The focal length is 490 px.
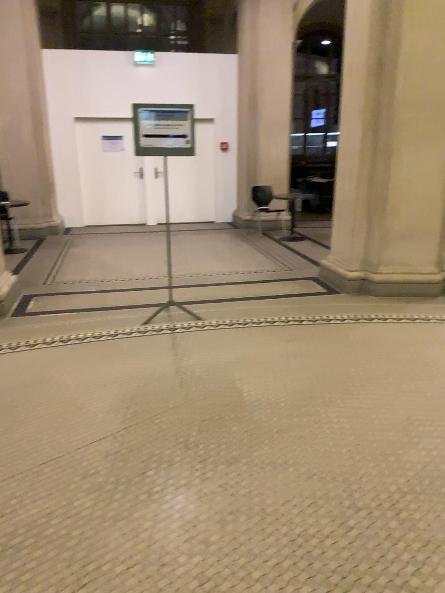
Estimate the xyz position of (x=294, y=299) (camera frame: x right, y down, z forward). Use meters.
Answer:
(0.73, 0.09, 4.88)

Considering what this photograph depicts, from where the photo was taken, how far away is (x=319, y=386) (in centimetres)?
314

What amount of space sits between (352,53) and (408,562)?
433 centimetres

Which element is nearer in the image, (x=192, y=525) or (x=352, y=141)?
(x=192, y=525)

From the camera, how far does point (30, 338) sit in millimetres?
3963

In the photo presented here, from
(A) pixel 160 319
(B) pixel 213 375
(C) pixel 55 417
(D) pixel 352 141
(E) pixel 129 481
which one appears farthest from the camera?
(D) pixel 352 141

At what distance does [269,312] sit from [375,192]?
5.43 ft

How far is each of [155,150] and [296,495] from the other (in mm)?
2923

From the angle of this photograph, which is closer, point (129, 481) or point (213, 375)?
point (129, 481)

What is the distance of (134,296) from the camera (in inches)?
194

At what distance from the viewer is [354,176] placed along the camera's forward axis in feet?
16.1

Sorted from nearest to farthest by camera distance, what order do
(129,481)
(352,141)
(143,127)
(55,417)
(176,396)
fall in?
(129,481)
(55,417)
(176,396)
(143,127)
(352,141)

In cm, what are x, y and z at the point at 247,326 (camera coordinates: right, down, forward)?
(23, 31, 420)

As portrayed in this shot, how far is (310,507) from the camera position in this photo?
2088 mm

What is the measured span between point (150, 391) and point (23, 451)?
2.79ft

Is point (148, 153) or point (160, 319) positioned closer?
point (148, 153)

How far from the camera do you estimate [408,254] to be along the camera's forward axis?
4910 millimetres

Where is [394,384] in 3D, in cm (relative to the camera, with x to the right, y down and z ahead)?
(111, 61, 315)

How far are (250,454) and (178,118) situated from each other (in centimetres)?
279

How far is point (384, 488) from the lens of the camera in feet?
7.19

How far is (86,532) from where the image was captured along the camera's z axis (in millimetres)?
1960

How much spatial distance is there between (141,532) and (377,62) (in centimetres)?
444

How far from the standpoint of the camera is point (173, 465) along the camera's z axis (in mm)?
2375
